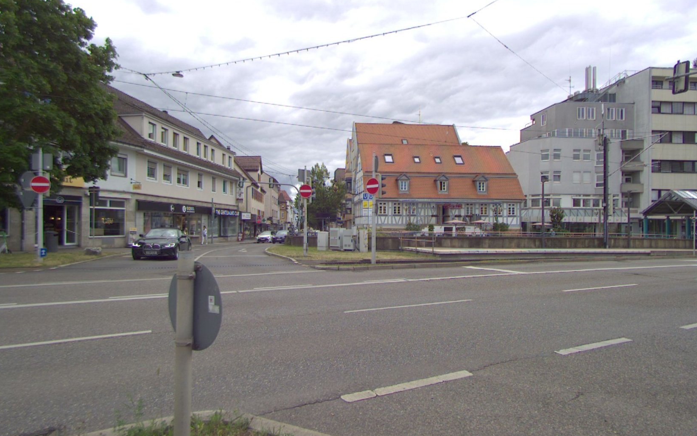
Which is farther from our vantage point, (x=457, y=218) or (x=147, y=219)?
(x=457, y=218)

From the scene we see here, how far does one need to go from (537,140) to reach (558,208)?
34.0 ft

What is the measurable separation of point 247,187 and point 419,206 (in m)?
24.2

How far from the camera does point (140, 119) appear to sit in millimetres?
30327

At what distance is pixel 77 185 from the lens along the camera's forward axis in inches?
985

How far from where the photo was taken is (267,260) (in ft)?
53.9

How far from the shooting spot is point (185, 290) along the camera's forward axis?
889 cm

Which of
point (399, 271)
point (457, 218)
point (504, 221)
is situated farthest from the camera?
point (504, 221)

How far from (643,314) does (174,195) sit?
33987mm

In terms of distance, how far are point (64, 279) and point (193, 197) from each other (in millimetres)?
28594

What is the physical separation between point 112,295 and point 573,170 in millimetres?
61565

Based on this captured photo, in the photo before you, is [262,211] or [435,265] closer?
[435,265]

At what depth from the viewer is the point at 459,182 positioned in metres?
48.9

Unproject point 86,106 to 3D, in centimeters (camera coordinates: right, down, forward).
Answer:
(-1032, -422, 1606)

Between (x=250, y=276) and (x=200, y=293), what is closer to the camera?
(x=200, y=293)

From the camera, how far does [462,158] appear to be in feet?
169

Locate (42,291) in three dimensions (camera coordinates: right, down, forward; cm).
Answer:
(-639, 148, 846)

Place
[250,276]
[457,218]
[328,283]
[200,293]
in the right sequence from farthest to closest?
1. [457,218]
2. [250,276]
3. [328,283]
4. [200,293]

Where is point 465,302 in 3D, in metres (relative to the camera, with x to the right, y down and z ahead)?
(2.19, 1.53, 7.93)

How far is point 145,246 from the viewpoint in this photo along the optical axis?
1741 centimetres

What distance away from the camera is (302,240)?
28463 mm

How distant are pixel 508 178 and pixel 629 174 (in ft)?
73.8

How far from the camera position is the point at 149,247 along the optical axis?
1742 centimetres
